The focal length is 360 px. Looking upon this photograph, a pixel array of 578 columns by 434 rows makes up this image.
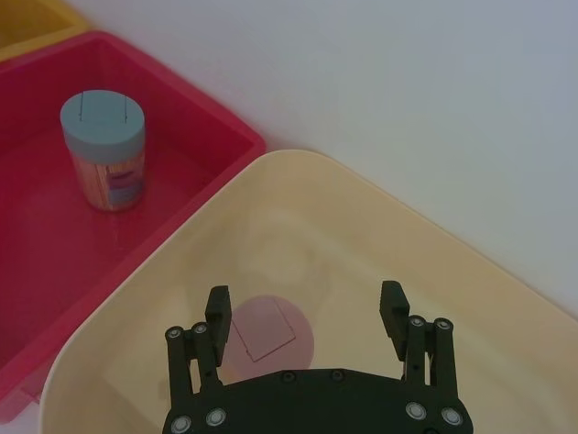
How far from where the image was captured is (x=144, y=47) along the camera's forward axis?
29.4cm

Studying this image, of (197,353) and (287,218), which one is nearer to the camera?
(197,353)

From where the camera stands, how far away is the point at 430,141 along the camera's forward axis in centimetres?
23.4

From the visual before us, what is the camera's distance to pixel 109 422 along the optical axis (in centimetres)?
21.3

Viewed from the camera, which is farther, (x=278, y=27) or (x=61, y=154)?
(x=61, y=154)

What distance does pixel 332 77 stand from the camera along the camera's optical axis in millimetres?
238

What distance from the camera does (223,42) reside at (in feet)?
0.851

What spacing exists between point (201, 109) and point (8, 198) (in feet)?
0.508

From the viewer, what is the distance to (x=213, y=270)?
0.279 m

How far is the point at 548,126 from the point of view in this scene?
191 mm

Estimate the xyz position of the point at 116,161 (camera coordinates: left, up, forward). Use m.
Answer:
(0.112, 0.036, 0.233)

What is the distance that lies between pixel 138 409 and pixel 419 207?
235mm

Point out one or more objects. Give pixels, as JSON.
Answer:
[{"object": "pink-lidded jar", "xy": [271, 339]}]

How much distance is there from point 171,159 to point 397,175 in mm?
191

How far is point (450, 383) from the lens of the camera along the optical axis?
0.394 ft

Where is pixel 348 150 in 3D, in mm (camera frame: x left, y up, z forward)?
(-45, 49, 269)

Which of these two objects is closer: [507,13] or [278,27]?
[507,13]

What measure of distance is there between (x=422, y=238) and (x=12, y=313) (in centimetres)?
28.6
